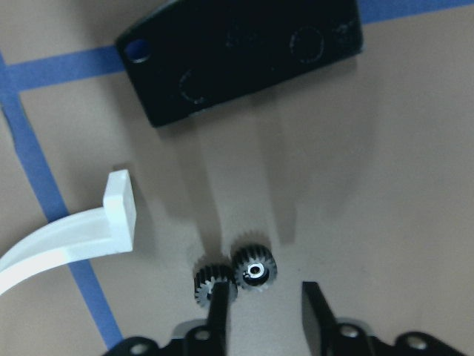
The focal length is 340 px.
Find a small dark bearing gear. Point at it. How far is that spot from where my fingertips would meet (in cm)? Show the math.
Where the fingertips would meet: pixel (265, 302), depth ≈ 16.0 cm
Small dark bearing gear: pixel (254, 263), depth ≈ 16.8 cm
Forward = object depth - fingertip depth = 16.8 - 16.0 = 0.8 cm
Right of the fingertips ≈ -0.5 cm
Down from the fingertips ≈ -1.6 cm
Total distance = sqrt(forward^2 + right^2 + down^2) = sqrt(0.8^2 + (-0.5)^2 + (-1.6)^2) = 1.9 cm
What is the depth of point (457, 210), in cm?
18.5
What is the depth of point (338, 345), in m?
0.105
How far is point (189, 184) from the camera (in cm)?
15.4
